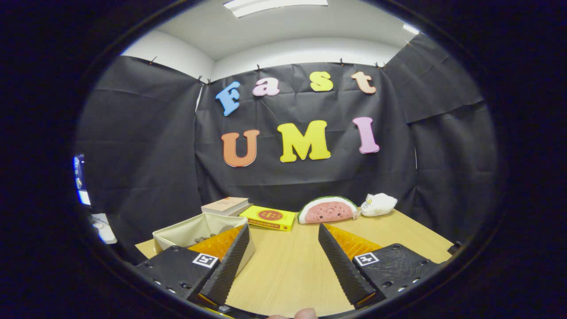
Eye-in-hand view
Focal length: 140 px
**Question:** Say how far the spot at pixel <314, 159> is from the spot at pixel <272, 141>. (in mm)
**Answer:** about 341 millimetres

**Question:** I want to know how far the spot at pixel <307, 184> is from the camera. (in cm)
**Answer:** about 96.7 centimetres

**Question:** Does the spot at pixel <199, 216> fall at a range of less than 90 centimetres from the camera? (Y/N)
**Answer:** Y

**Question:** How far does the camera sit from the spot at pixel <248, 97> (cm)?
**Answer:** about 107.1 centimetres

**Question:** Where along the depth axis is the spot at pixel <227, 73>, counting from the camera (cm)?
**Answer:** about 120.0 centimetres

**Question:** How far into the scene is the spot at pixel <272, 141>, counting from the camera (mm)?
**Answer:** about 1035 millimetres

